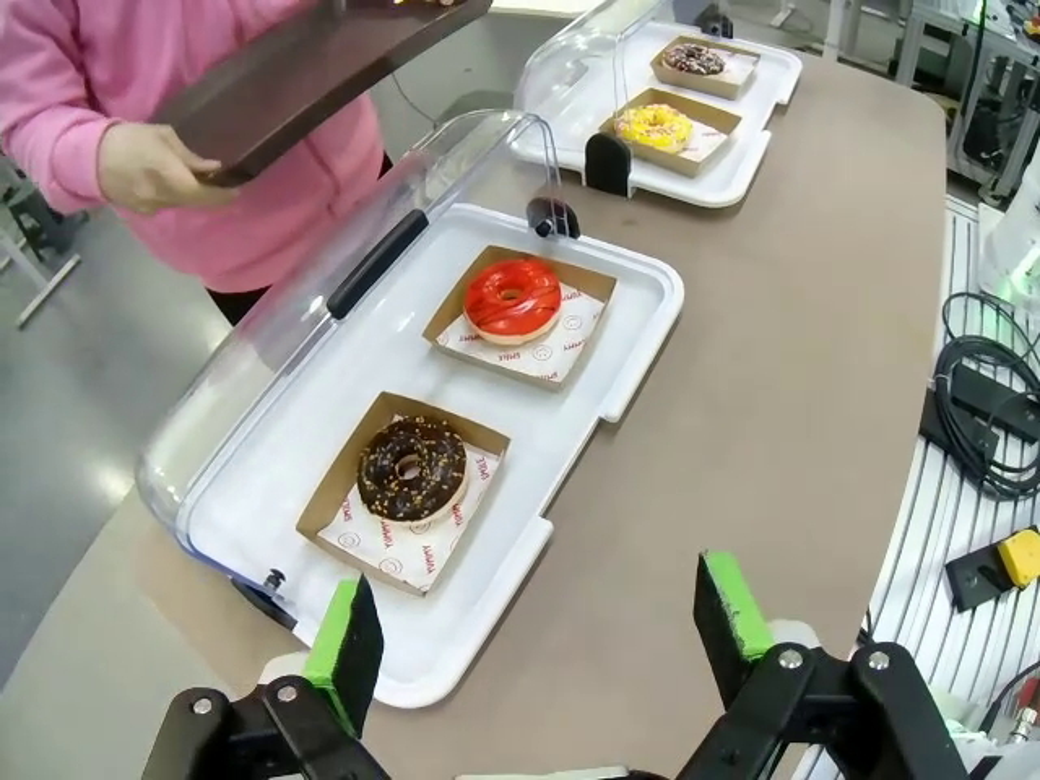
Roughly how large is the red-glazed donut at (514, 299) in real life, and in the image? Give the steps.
Actual size ≈ 8.9 cm
Opposite edges: (465, 301), (561, 301)
Size in pixels = 561 - 465 = 96 px
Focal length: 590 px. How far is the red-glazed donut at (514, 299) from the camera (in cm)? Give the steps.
Distance = focal length × actual size / size in pixels = 590 × 8.9 / 96 = 54.7 cm
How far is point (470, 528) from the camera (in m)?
0.453
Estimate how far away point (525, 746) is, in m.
0.368
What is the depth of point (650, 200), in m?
0.639
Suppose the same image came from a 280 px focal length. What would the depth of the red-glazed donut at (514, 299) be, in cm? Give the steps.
Distance = focal length × actual size / size in pixels = 280 × 8.9 / 96 = 26.0 cm
